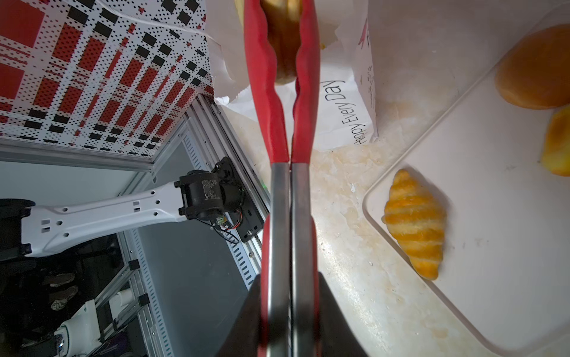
1. distance gripper fingertips→the croissant at (414, 214)?
Right now, the croissant at (414, 214) is 26.0 cm from the gripper tips.
2. In the photo, does the tray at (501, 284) appear to the left of the hand?
no
3. How far in front of the tool tip does the tray sit along the approach axis, ignoring sideways offset?
Along where the gripper points, the separation between its tips and the tray is 12.2 cm.
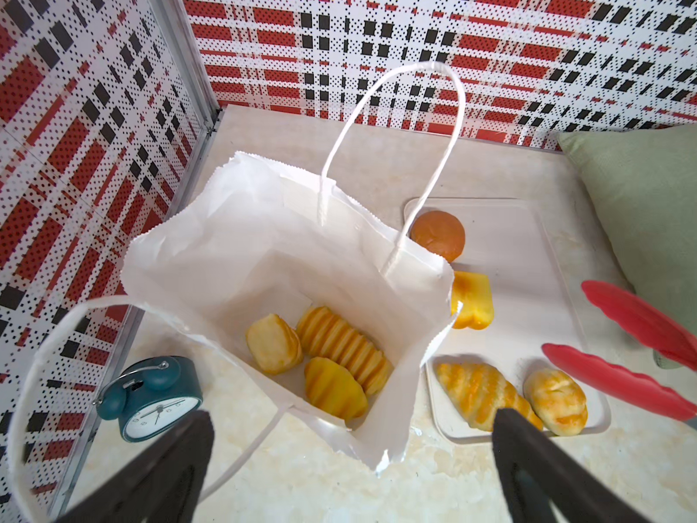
4. distance gripper fingertips→the small roll at (553, 393)?
Right now, the small roll at (553, 393) is 42.3 cm from the gripper tips.
5. In the photo, does the croissant at (478, 389) appear to the left of the hand?
no
6. How far in front of the tool tip does the croissant at (478, 389) sit along the approach axis, ignoring sideways offset?
Along where the gripper points, the separation between its tips and the croissant at (478, 389) is 21.2 cm.
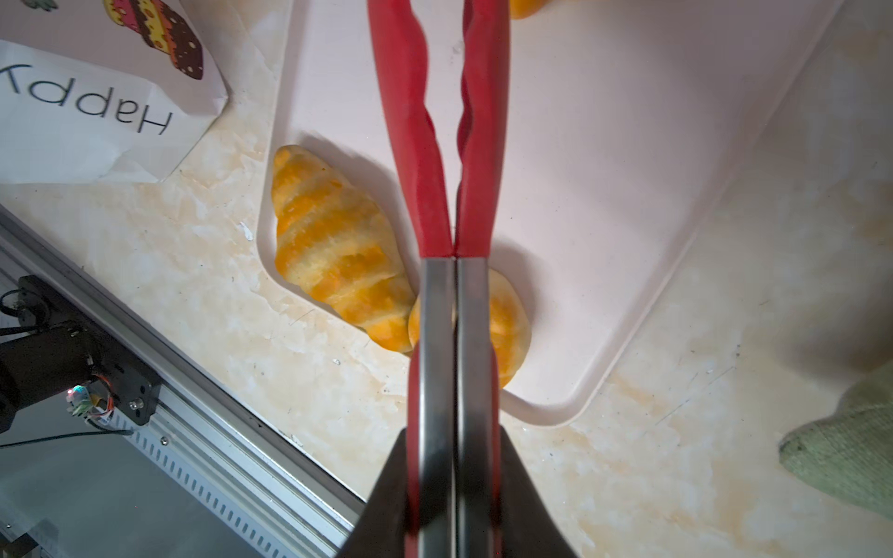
7. distance gripper fingertips→the tray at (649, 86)?
Right now, the tray is 19.5 cm from the gripper tips.
8. In the photo, does the croissant at (336, 242) appear to the left of the hand?
yes
9. How far in front of the tool tip does the croissant at (336, 242) sit along the approach axis, ignoring sideways offset?
Along where the gripper points, the separation between its tips and the croissant at (336, 242) is 11.4 cm.
